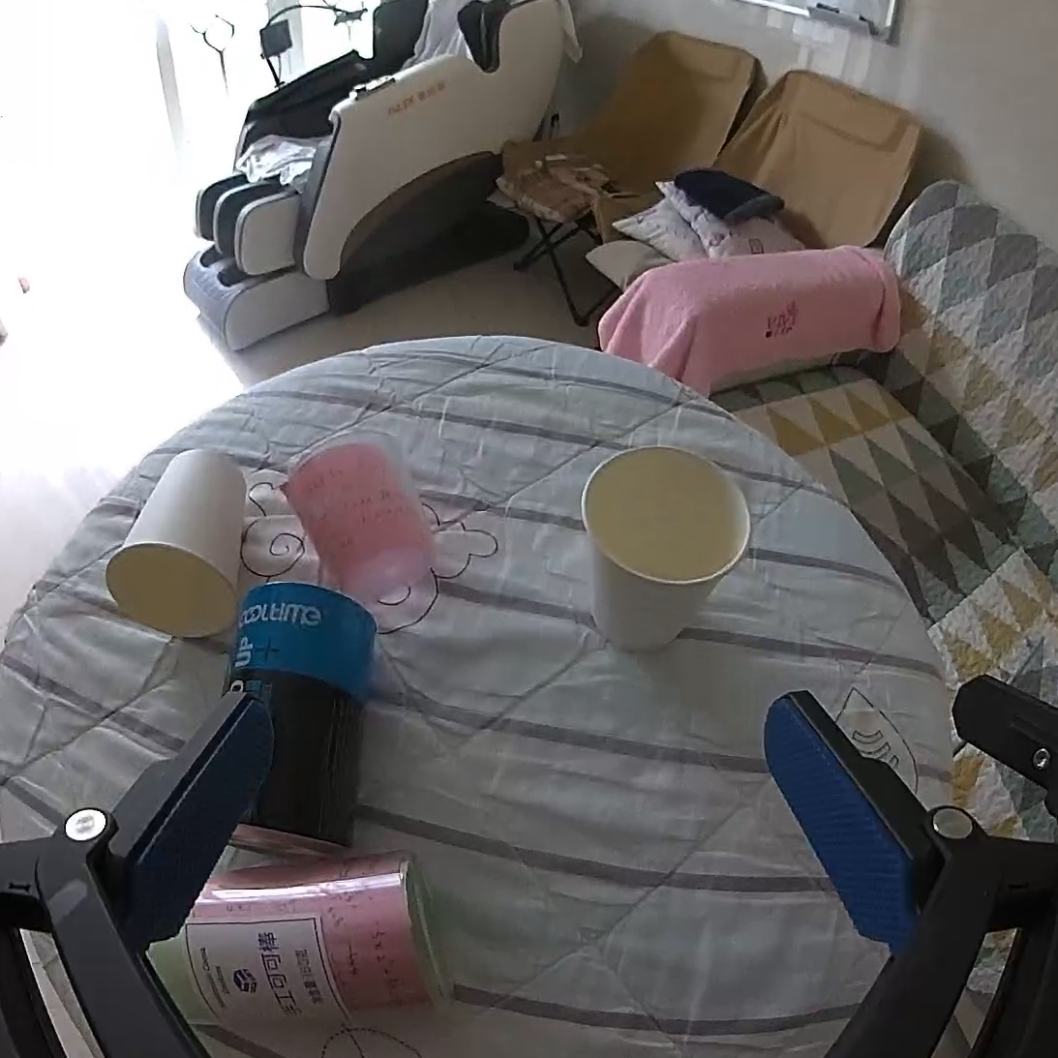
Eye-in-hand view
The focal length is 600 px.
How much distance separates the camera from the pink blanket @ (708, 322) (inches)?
Approximately 31.8 in.
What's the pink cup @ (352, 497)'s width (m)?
Approximately 0.057 m.
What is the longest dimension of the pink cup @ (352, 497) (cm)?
Approximately 8.5 cm.
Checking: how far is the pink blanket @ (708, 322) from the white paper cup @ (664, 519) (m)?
Approximately 0.671 m.
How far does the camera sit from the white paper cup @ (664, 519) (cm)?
Approximately 24.6 cm.
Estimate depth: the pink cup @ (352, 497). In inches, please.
Approximately 11.3 in.
